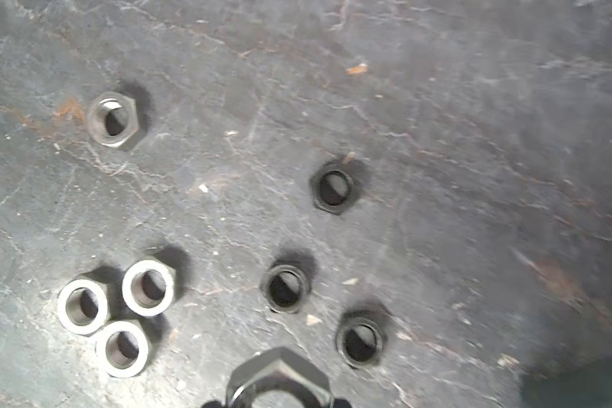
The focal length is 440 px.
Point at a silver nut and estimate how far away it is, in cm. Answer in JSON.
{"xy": [113, 120], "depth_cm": 21.4}
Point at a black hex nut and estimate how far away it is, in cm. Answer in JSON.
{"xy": [334, 186], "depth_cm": 20.4}
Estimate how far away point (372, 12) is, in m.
0.210
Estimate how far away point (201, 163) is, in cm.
21.1
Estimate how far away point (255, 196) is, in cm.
20.8
